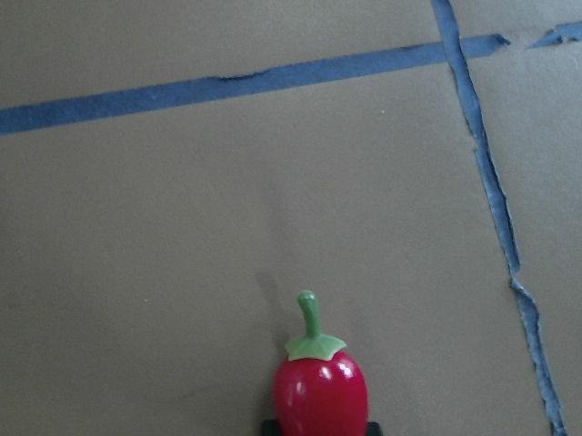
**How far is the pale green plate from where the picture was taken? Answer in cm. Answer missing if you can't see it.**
missing

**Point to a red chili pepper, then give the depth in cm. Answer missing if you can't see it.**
column 320, row 390, 13.9 cm

